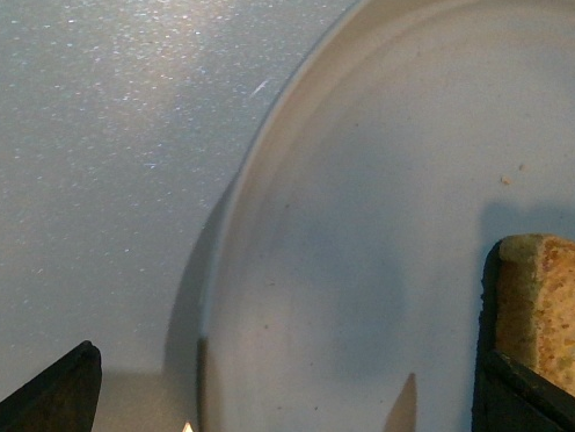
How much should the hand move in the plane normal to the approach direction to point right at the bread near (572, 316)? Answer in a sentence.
To center the bread near (572, 316) on the tool axis, the gripper moves 0.072 m right and 0.001 m up.
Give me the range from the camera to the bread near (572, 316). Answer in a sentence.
The depth at the bread near (572, 316) is 0.114 m.
